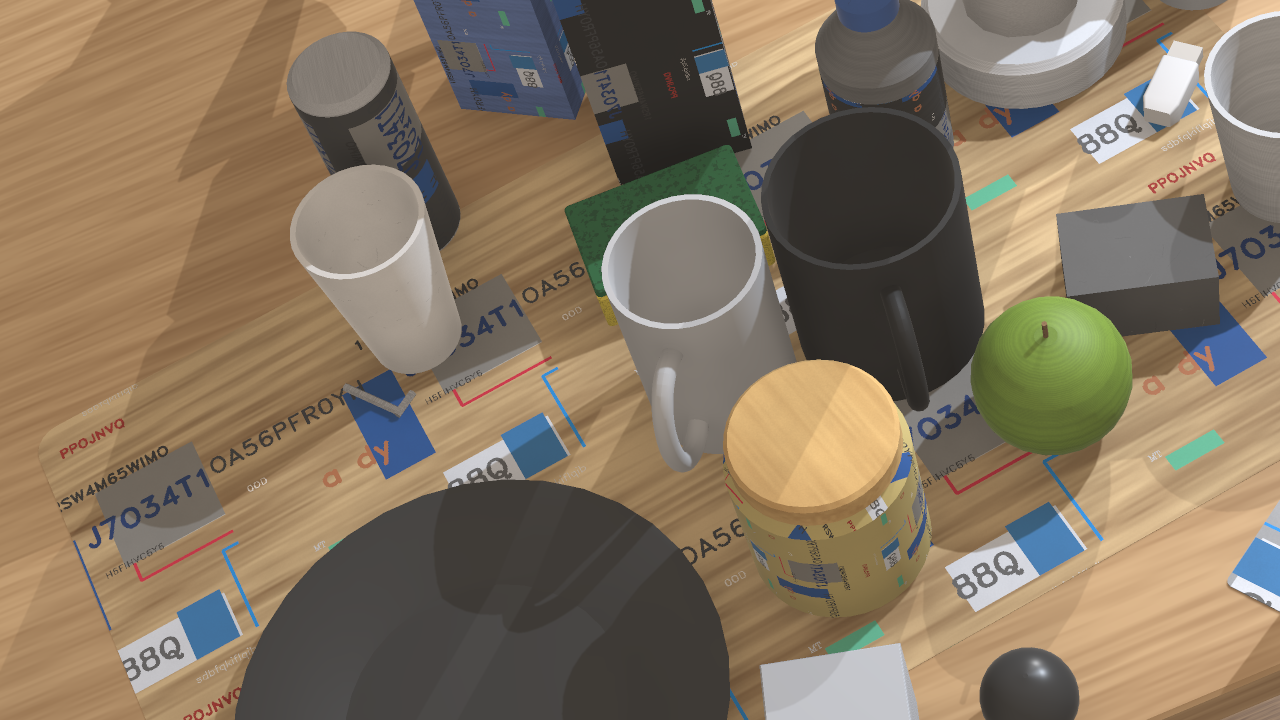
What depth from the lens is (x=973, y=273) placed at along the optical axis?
112.2 centimetres

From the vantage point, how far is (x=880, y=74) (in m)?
1.145

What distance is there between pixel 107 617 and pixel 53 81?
367 millimetres

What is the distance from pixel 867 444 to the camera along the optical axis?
40.31 inches

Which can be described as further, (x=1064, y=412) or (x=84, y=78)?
(x=84, y=78)

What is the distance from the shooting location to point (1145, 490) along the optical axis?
1096 millimetres

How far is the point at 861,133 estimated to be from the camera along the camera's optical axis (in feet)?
3.675

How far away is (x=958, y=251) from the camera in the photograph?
1.088m

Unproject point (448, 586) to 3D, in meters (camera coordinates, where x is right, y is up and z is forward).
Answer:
(-0.092, -0.109, 1.142)

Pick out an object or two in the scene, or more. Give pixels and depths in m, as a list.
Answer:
- jar [827,488]: 1.016 m
- mug [688,283]: 1.158 m

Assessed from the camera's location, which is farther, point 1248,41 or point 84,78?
point 84,78

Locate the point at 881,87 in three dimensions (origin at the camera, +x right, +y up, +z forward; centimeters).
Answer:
(11.6, 13.1, 114.7)

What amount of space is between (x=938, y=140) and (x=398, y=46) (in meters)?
0.383

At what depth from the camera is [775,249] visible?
109.4 centimetres

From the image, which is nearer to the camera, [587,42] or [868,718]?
[868,718]

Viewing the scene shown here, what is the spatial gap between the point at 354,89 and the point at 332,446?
18.4 cm

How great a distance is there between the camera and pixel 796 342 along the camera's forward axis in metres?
1.181

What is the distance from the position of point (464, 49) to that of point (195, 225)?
182mm
